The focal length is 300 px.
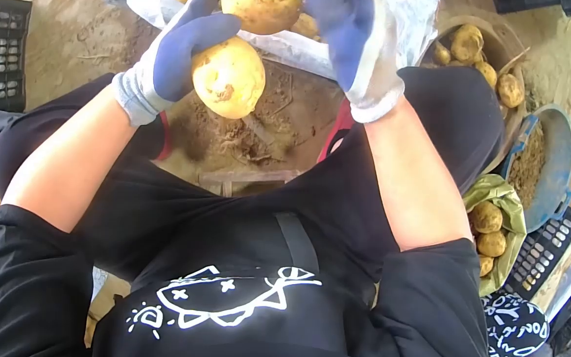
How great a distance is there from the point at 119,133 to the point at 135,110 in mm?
29

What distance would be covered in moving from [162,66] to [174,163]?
0.535 metres

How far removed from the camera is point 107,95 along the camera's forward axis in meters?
0.239

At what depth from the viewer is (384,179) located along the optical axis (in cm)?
32.0

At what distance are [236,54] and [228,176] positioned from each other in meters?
0.513

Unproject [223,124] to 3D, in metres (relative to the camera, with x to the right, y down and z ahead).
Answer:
(-0.146, -0.129, 0.700)

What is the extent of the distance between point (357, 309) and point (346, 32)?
24.6 cm

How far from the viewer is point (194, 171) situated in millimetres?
733

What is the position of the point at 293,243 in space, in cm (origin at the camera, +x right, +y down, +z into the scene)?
(1.1, 8.3, 37.6)

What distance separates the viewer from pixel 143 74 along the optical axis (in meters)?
0.237

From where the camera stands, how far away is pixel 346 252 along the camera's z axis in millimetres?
426

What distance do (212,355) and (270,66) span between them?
0.609m

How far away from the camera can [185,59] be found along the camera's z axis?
22.5 centimetres

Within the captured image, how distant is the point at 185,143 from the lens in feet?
2.337

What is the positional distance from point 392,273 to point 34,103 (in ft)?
3.129

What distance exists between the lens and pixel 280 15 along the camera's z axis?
0.733ft

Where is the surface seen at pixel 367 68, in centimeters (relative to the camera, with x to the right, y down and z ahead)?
(6.9, -8.9, 23.1)

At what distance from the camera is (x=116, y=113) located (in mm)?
244
